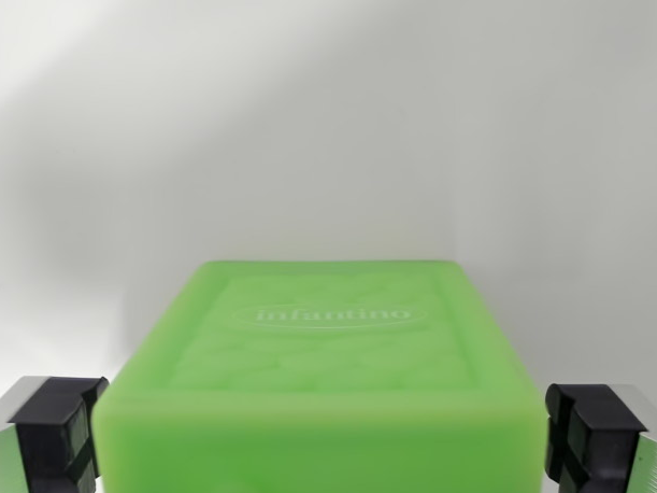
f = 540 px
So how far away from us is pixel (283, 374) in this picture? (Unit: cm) 7.3 centimeters
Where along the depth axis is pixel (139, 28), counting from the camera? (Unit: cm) 10.1 centimeters
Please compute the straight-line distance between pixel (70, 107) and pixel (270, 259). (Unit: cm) 4.8 centimeters
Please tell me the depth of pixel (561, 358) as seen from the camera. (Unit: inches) 4.6 inches
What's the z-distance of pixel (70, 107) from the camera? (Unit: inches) 4.1 inches
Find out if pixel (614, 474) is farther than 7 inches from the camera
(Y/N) N
